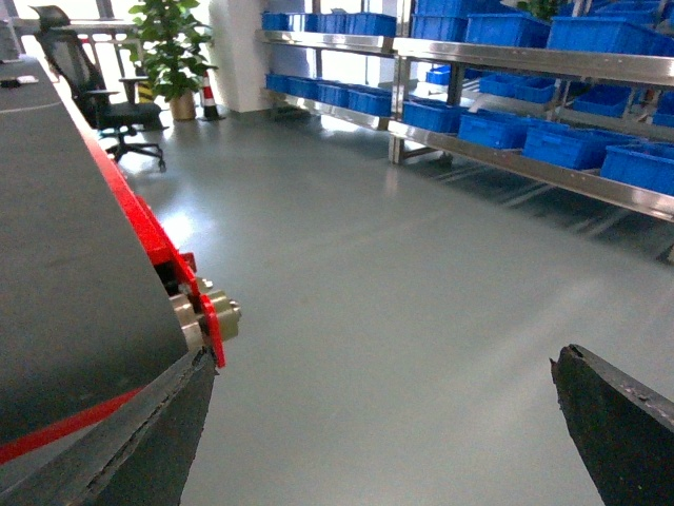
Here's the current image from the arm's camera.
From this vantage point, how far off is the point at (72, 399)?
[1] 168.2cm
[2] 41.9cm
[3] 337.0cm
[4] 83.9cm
[2]

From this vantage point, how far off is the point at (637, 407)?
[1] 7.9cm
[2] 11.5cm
[1]

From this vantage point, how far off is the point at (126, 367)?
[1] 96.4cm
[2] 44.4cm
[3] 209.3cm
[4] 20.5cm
[2]

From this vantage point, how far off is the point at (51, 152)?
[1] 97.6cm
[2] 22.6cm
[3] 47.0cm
[1]

